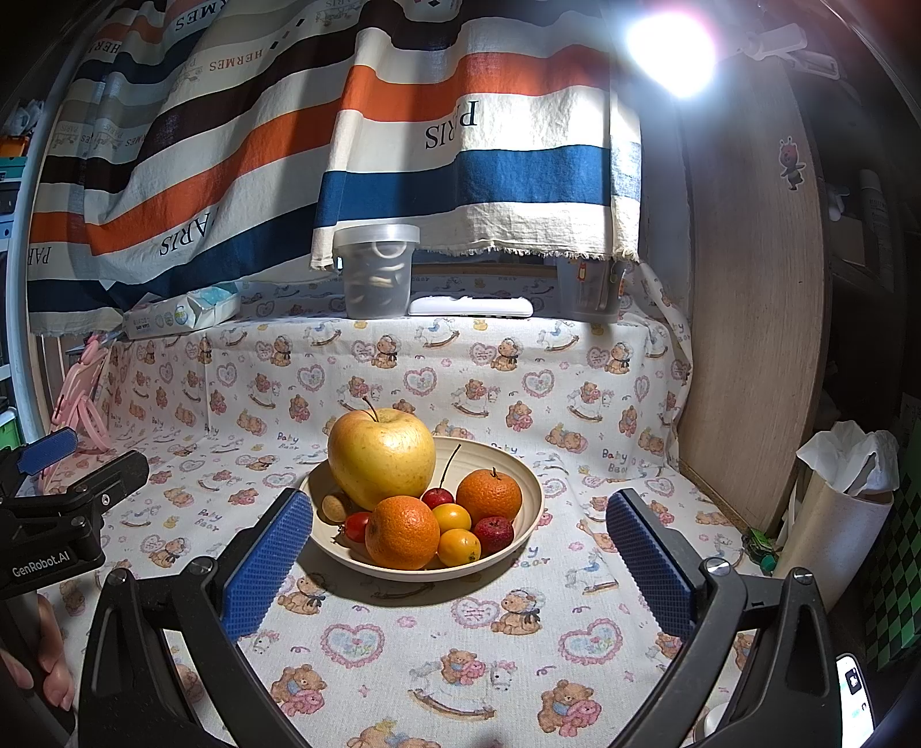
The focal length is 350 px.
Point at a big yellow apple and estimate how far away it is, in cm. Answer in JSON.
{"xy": [381, 453], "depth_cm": 24.3}
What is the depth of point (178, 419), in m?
0.403
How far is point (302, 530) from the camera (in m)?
0.095
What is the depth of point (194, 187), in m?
0.343
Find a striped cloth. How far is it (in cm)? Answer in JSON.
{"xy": [219, 136], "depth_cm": 32.4}
